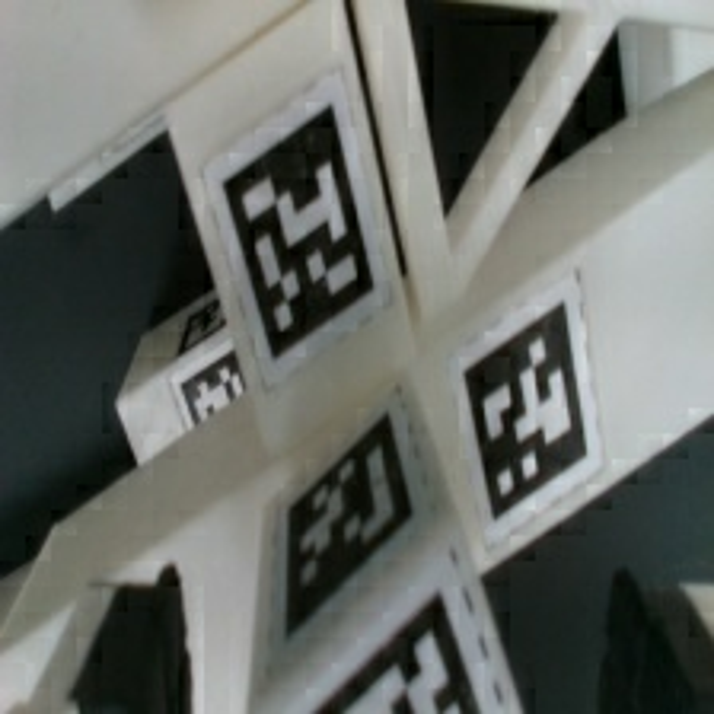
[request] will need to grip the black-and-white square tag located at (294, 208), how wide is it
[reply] Roughly 2.6 cm.
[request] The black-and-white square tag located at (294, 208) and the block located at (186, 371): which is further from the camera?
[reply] It's the block.
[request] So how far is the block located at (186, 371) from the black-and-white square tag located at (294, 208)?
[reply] It's about 9.1 cm.
